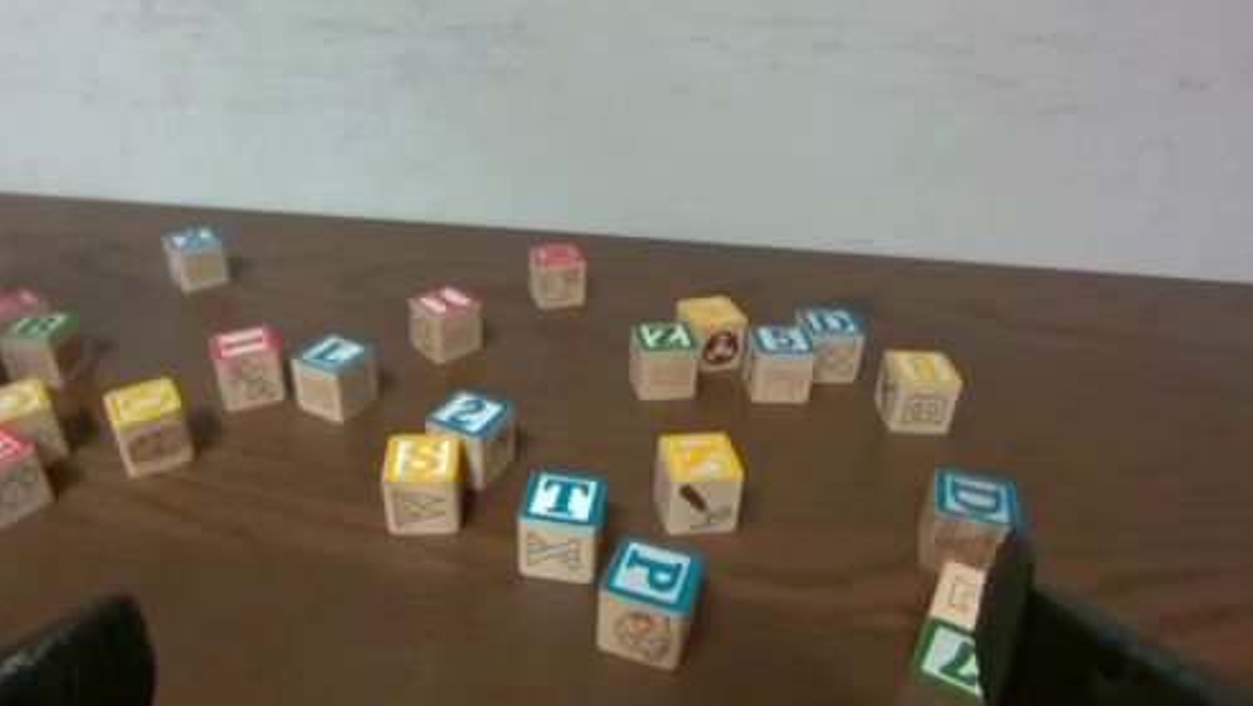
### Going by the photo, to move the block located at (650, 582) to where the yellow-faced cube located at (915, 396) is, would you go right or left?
Right.

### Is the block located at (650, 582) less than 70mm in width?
Yep.

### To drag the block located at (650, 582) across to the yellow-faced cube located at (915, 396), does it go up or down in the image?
Up.

